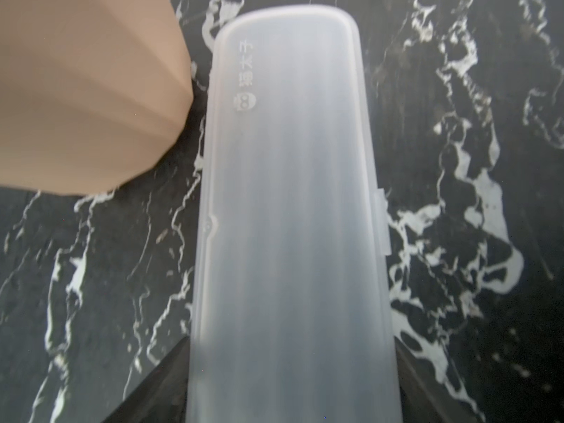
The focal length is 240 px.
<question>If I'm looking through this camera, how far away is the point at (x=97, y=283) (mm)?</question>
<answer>That's 114mm.</answer>
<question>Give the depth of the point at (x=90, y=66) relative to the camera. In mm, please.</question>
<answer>Around 66mm.</answer>
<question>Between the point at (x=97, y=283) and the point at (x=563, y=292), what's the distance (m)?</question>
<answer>Approximately 0.199m.</answer>
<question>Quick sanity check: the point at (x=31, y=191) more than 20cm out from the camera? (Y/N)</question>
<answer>N</answer>
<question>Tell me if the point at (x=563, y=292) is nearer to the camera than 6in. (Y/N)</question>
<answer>Y</answer>
